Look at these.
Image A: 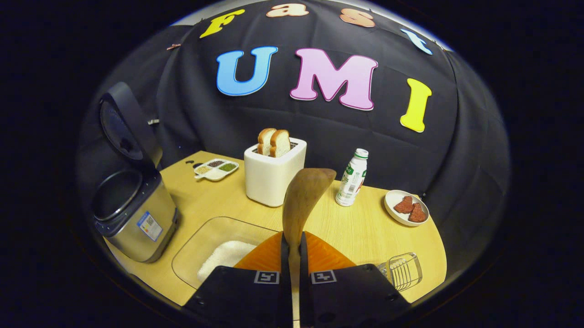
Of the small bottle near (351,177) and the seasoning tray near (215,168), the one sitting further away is the seasoning tray.
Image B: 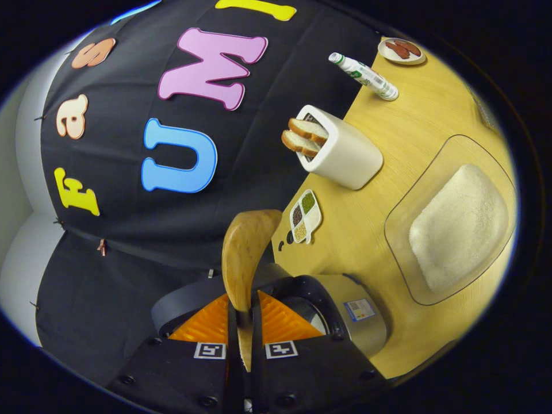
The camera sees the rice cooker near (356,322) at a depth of 202 mm.
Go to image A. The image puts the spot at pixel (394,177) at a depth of 637 mm.
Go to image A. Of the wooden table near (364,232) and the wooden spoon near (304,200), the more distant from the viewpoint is the wooden table.
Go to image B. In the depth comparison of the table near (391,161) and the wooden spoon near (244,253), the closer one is the wooden spoon.
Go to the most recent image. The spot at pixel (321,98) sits 544 mm from the camera.
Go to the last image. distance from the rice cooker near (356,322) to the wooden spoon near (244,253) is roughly 237 mm
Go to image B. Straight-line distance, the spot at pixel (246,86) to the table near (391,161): 502 mm.
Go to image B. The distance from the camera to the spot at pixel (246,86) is 487 mm.
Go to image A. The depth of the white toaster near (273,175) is 352 mm.
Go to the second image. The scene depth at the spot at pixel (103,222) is 594 mm.
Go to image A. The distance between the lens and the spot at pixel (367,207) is 429 mm.
